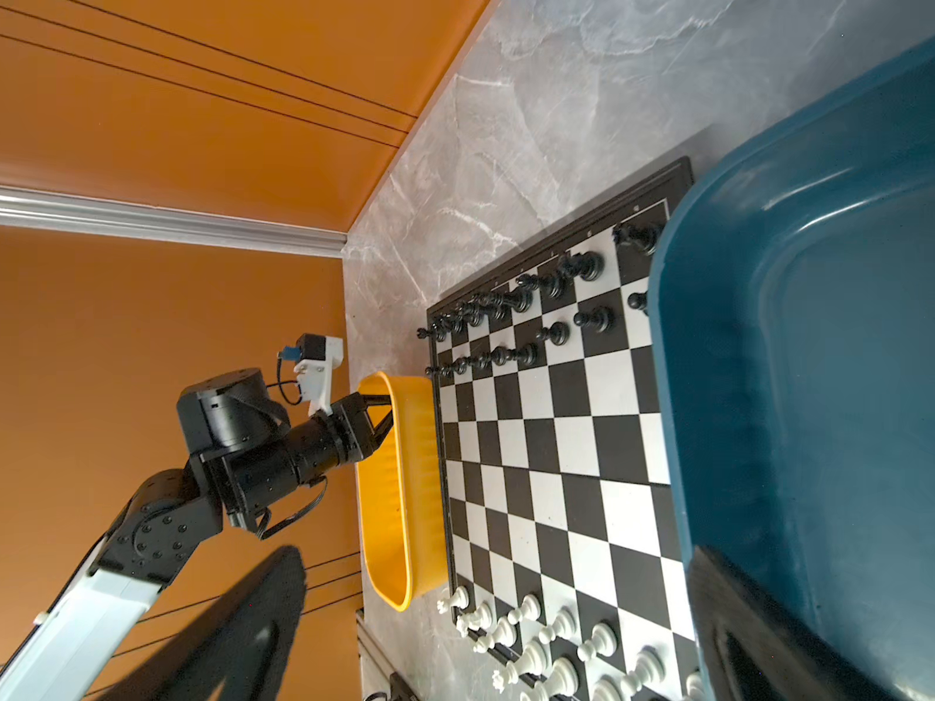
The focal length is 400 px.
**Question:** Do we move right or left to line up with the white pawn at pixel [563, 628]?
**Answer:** To reach the white pawn at pixel [563, 628], the hand has to go right.

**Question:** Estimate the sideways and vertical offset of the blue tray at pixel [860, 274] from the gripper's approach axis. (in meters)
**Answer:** Aligning the claw with the blue tray at pixel [860, 274] in gripper coordinates takes 0.150 meters to the right and 0.038 meters up.

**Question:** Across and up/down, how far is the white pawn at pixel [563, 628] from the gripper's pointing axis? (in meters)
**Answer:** Aligning the claw with the white pawn at pixel [563, 628] in the end effector's frame takes 0.050 meters to the right and 0.200 meters down.

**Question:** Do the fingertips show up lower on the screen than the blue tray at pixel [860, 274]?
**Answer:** Yes.

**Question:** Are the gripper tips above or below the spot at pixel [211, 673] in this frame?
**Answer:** In the frame, the gripper tips are above the spot at pixel [211, 673].

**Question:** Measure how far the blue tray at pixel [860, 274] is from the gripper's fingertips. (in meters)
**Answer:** Distance from the claw tips to the blue tray at pixel [860, 274] is estimated at 0.180 meters.

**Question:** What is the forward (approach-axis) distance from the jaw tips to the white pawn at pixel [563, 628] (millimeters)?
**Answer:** In the gripper's forward direction, the gap from the tips to the white pawn at pixel [563, 628] measures 97 millimeters.

